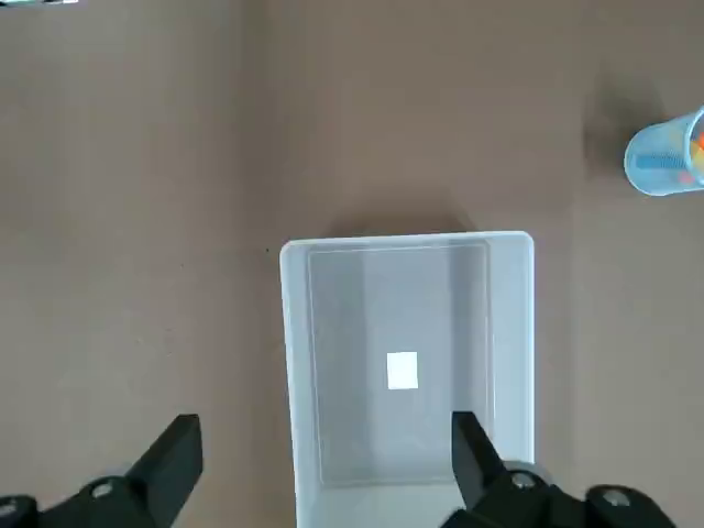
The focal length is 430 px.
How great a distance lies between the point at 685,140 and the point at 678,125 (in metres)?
0.028

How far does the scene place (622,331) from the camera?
1.663 feet

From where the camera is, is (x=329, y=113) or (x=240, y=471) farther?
(x=240, y=471)

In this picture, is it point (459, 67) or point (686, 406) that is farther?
point (686, 406)

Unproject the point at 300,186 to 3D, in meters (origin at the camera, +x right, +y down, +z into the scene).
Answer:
(-0.061, -0.092, 0.495)

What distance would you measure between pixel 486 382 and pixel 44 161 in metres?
0.584

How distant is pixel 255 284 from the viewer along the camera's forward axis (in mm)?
505

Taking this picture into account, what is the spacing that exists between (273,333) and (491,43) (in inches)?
16.52

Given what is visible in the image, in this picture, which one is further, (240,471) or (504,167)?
(240,471)

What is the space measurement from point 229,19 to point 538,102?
0.365 m

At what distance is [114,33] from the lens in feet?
1.580

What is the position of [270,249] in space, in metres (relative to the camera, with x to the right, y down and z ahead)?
(-0.098, -0.020, 0.501)

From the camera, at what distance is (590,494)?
92 mm

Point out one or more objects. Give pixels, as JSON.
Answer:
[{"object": "clear box", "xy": [295, 364]}]

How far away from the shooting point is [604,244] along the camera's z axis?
19.62 inches

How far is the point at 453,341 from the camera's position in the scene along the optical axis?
0.507 m

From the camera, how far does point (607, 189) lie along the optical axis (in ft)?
1.618

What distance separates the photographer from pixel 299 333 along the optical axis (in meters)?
0.466
